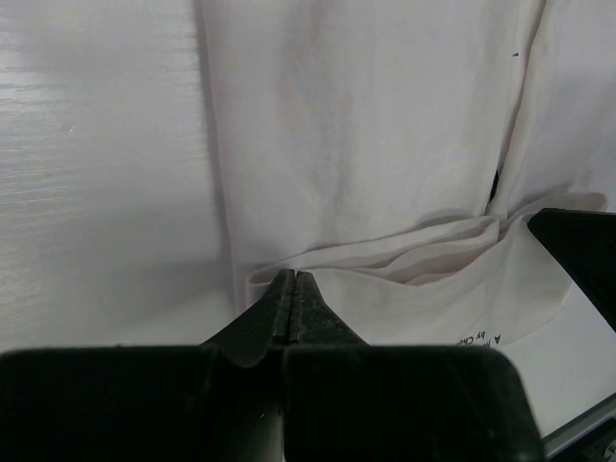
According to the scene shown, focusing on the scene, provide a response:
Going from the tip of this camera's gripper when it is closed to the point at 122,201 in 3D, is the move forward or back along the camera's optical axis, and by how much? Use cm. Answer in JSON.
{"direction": "back", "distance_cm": 2.2}

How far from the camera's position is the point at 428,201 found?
0.18 meters

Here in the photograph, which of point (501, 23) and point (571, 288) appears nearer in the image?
point (501, 23)

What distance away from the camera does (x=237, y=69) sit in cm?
12.5

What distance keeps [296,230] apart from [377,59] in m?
0.07

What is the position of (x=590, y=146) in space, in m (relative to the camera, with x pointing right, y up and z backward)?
(0.170, 0.054, -0.226)

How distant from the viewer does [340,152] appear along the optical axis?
0.501 feet

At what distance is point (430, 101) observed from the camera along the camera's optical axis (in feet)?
0.54

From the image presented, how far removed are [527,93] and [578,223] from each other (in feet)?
0.23

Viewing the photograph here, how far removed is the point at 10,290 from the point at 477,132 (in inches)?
7.92

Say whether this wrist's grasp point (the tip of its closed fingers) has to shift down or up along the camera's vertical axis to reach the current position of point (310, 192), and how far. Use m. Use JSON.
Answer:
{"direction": "up", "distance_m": 0.034}

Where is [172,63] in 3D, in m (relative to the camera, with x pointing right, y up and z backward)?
(-0.044, 0.055, -0.119)

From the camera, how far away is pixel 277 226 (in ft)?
0.50

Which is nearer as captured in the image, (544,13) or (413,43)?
(413,43)

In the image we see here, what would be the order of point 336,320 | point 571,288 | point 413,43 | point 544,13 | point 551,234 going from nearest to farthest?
point 336,320, point 413,43, point 544,13, point 551,234, point 571,288

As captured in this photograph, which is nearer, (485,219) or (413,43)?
(413,43)

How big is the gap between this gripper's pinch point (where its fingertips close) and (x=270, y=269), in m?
0.01

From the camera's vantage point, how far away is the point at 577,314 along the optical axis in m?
0.31

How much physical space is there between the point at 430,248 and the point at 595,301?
80 mm

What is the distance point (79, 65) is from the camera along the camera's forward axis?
0.360ft

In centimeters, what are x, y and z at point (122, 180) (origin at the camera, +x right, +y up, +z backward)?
(-6.3, 1.9, -12.5)

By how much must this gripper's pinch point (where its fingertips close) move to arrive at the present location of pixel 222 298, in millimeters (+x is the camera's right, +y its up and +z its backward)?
(-31, -10, -8)

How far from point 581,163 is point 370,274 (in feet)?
0.53

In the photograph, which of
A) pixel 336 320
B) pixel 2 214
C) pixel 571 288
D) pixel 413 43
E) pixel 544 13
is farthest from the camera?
pixel 571 288

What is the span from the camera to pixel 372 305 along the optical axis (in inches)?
7.02

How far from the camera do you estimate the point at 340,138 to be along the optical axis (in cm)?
15.1

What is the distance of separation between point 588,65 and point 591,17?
0.076 ft
